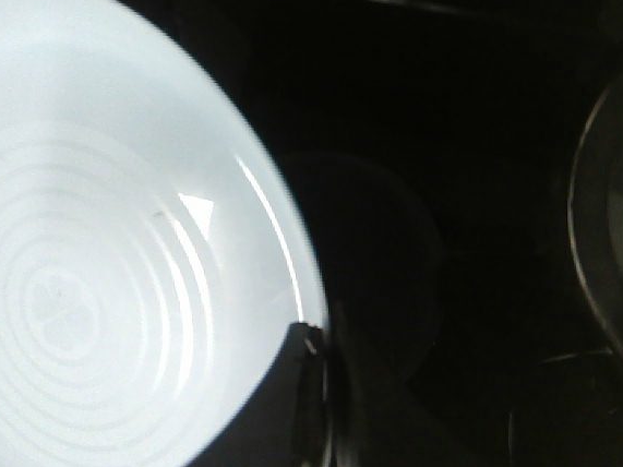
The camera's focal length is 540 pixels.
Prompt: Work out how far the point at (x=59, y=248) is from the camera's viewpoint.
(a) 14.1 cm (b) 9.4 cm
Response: (a)

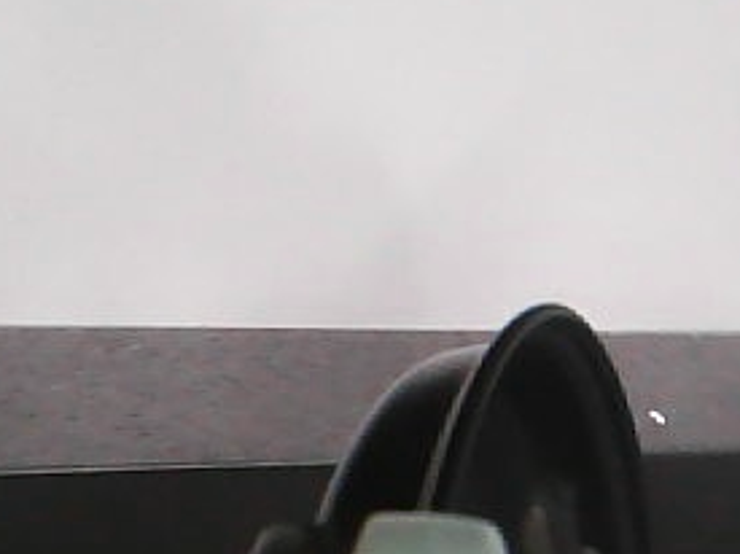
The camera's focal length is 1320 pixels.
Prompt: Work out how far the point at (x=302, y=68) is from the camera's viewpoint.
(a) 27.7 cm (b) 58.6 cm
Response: (b)

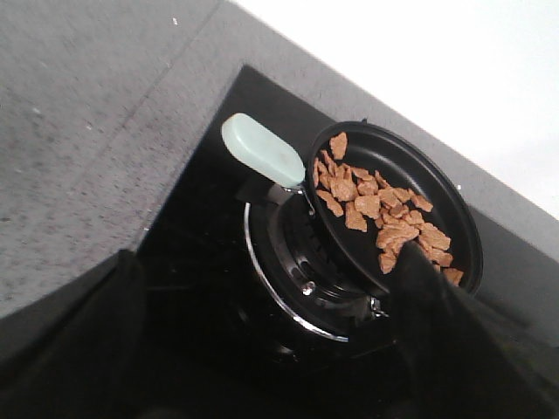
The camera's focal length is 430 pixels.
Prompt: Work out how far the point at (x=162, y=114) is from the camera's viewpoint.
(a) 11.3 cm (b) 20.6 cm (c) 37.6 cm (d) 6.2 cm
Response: (c)

